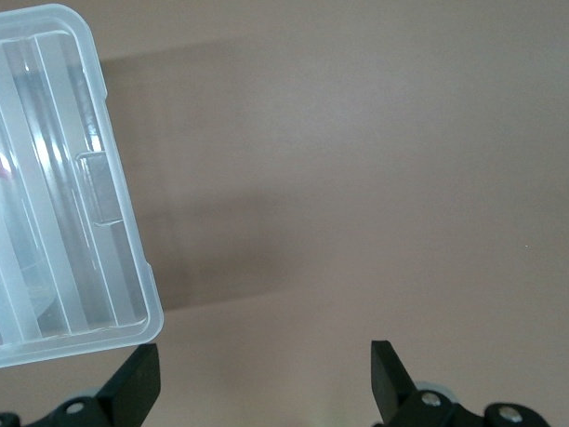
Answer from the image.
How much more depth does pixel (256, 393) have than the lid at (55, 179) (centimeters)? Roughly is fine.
about 16 cm
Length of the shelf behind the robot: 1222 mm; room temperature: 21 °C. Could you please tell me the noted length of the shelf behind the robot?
The shelf behind the robot is noted as 1222 mm long.
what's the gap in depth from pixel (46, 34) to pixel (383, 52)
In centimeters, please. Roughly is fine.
about 17 cm
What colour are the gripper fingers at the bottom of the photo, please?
Black
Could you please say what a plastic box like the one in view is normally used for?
Storing small items
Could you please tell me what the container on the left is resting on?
A plain beige surface
